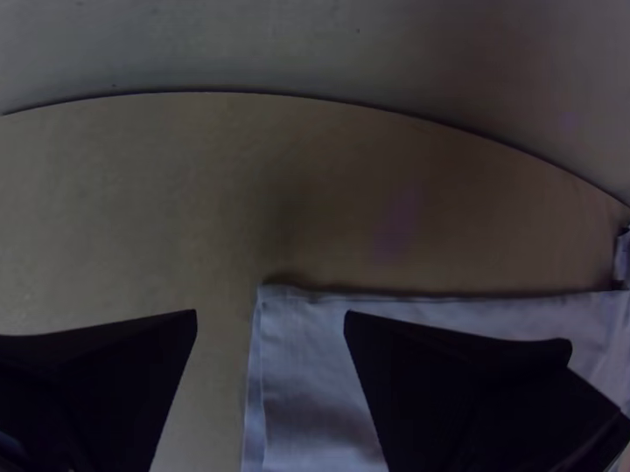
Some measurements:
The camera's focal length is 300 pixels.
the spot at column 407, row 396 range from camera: 7.2 cm
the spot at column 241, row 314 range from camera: 14.9 cm
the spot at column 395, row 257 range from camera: 17.5 cm
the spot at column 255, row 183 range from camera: 16.8 cm
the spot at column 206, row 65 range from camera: 17.1 cm
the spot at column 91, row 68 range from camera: 14.8 cm
